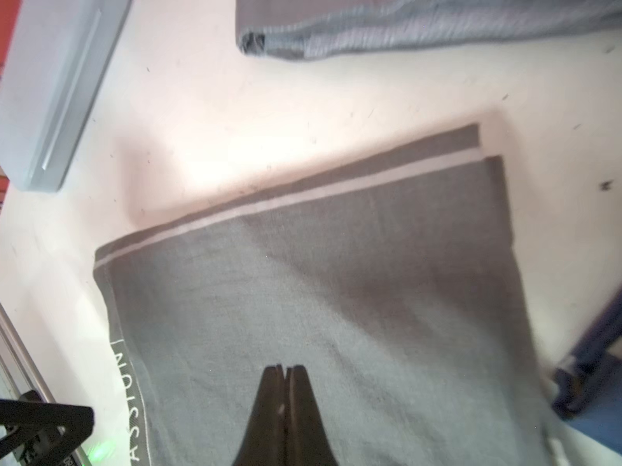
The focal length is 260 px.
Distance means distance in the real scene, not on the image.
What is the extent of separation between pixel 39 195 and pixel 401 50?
1.170ft

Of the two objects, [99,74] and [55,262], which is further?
[55,262]

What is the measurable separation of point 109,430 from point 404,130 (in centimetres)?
33.5

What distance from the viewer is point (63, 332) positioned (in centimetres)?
24.9

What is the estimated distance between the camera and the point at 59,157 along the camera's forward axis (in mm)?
236

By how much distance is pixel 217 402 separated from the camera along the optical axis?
0.168m

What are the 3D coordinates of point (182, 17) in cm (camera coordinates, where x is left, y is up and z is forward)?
(9.6, 14.9, 18.7)

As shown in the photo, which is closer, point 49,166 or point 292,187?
point 292,187

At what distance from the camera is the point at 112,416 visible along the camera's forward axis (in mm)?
227

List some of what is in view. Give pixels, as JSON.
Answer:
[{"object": "pillowcase", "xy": [373, 282]}]

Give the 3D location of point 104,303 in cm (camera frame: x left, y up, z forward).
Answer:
(18.8, -6.0, 22.5)

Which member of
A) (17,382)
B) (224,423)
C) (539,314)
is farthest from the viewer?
(17,382)

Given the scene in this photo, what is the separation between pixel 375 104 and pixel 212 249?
128 millimetres

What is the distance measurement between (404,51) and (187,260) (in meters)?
0.175

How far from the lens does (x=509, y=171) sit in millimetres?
129

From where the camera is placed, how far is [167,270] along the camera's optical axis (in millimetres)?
183

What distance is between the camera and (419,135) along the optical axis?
0.451 feet

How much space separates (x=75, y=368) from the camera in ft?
0.801
